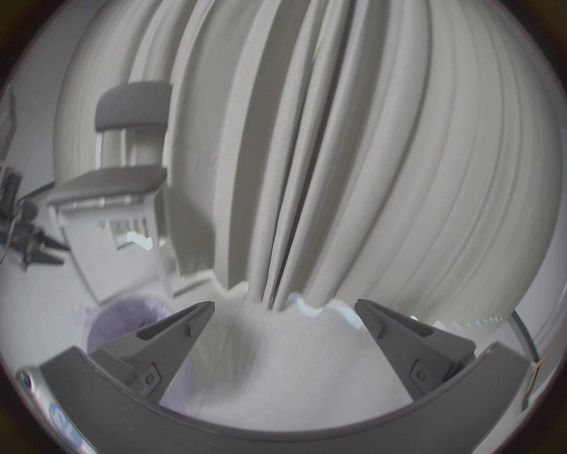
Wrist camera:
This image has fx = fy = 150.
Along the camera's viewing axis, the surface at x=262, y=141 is 15.5 inches out.
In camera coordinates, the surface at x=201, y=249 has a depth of 22.6 inches.
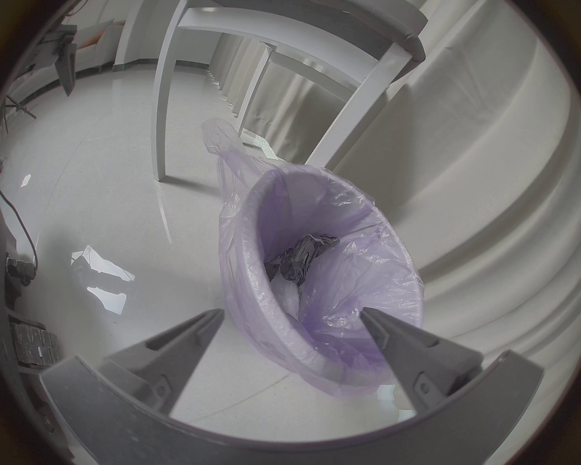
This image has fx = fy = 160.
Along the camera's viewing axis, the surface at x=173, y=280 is 9.5 inches out.
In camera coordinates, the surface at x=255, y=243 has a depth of 3.7 inches.
